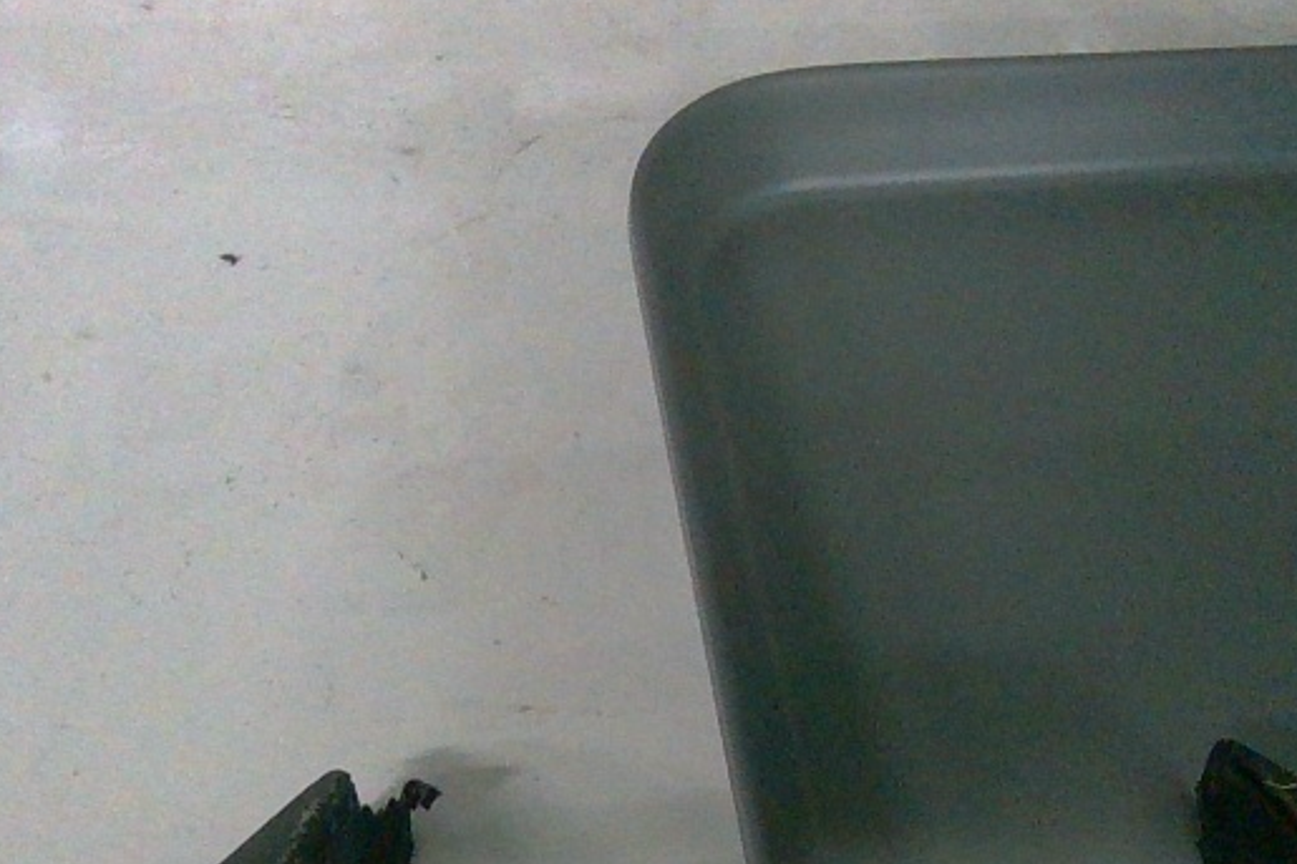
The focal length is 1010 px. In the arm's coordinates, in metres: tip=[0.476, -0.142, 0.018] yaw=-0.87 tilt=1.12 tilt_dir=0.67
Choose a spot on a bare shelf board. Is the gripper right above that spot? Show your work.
Bare shelf board: pixel (243, 452)
Going straight down, the gripper lands at: (759, 803)
Gap right in the image ≈ -0.062 m
Gap up in the image ≈ 0.047 m
Image right, in the arm's axes = (cos(yaw), sin(yaw)) = (cos(-0.87), sin(-0.87)) = (0.645, -0.764)
Image up, in the arm's axes = (-sin(yaw), cos(yaw)) = (0.764, 0.645)
Move = gap right × image right + gap up × image up = -0.062 × (0.645, -0.764) + 0.047 × (0.764, 0.645) = (-0.004, 0.078) m
New position = tip + move = (0.476, -0.142) + (-0.004, 0.078) = (0.472, -0.064) m
Length of the move = √((-0.004)² + 0.078²) = 0.078 m
Lined up (within 0.02 m)? 0.078 ≥ 0.02, so no
